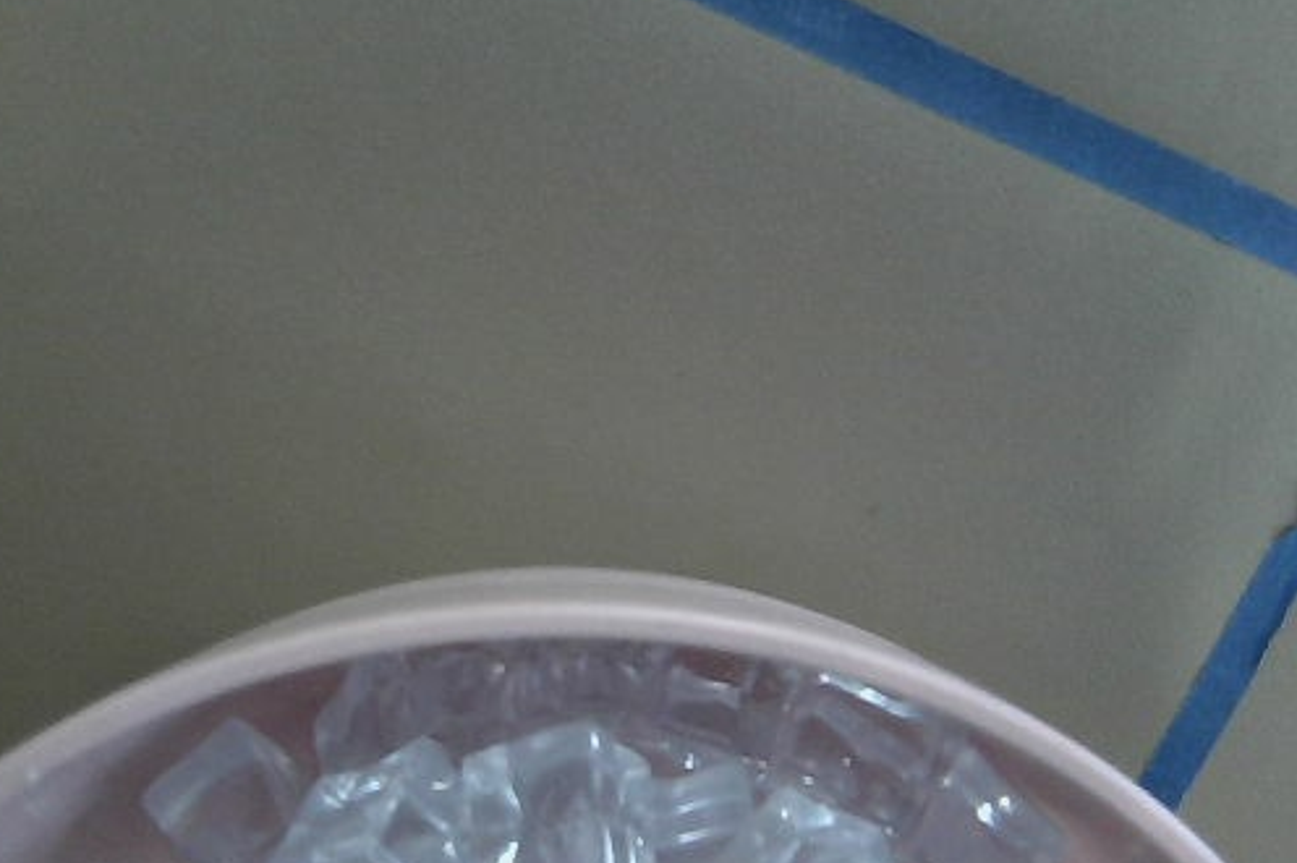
| the ice @ 226,801 - width | 22 millimeters |
| depth to the ice @ 226,801 | 186 millimeters |
